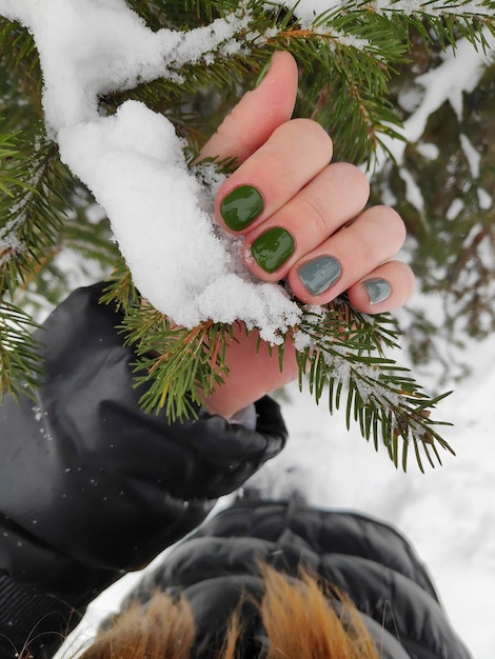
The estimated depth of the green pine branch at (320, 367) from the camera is 194 mm.
